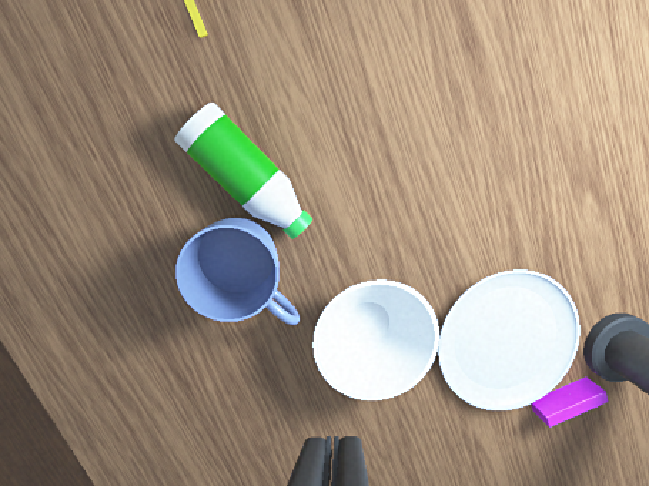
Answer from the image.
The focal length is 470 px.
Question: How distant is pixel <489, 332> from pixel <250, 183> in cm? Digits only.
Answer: 34

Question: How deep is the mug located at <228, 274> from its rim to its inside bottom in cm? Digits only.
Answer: 8

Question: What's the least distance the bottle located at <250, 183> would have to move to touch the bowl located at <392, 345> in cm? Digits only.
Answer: 7

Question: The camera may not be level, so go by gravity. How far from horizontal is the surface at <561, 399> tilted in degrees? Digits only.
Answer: 90

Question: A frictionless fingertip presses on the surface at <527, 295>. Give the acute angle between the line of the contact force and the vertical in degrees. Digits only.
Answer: 2

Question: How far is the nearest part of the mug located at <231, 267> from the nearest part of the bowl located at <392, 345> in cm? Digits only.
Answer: 2

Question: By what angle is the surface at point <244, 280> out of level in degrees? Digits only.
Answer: 0

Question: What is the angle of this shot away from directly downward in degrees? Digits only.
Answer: 11

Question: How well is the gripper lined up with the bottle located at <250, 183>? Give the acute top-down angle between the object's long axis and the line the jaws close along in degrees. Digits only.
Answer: 48

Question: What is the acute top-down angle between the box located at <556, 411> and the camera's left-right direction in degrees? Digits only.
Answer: 21

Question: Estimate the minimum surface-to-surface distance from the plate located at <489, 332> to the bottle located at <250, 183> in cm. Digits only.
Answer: 19

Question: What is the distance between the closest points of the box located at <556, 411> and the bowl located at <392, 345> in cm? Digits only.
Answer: 18

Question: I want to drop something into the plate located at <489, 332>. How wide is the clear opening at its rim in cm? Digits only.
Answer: 18

